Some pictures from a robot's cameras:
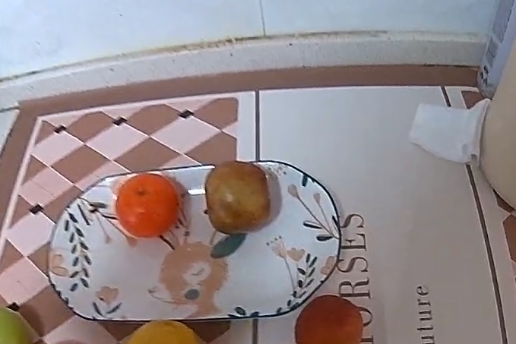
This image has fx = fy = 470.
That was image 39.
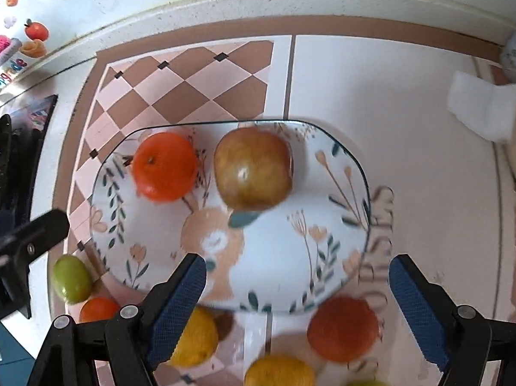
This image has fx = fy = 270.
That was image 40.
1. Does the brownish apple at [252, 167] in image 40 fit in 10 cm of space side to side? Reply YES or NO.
YES.
